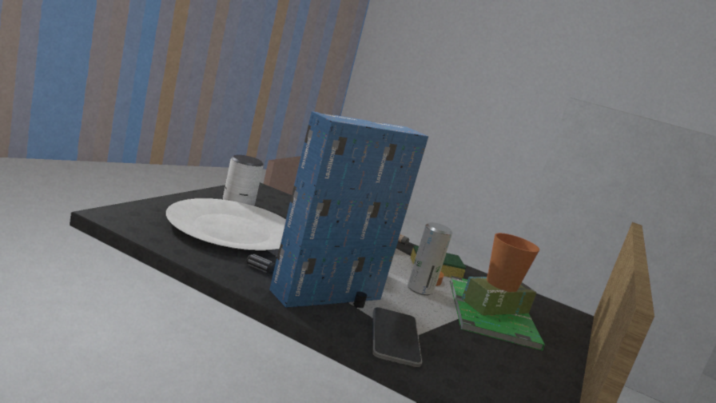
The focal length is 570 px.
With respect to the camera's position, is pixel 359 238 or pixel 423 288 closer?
pixel 359 238

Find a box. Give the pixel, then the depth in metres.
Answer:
(346, 210), 0.901 metres

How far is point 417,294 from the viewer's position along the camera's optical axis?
1089mm

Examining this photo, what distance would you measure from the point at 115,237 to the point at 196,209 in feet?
0.705

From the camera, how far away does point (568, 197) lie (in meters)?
2.472

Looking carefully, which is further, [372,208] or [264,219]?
[264,219]

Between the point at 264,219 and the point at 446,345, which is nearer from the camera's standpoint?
the point at 446,345

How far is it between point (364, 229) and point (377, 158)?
0.123 meters

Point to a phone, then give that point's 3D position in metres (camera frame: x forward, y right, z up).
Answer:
[395,337], at (0.885, 0.059, -0.212)

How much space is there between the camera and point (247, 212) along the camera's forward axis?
125.6 centimetres

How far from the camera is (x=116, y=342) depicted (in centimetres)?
185.1

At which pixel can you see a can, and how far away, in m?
[243, 179], 1.273 m

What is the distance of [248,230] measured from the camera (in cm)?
117.1

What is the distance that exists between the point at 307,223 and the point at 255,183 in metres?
0.460

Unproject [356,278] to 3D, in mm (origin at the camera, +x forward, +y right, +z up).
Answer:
(968, -3, -131)

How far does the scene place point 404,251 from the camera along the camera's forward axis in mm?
1310

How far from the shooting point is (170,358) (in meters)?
1.844

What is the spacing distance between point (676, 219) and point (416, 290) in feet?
5.574

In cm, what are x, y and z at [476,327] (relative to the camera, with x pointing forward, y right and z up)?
(99.3, 20.7, -22.0)

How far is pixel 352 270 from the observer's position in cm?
95.7
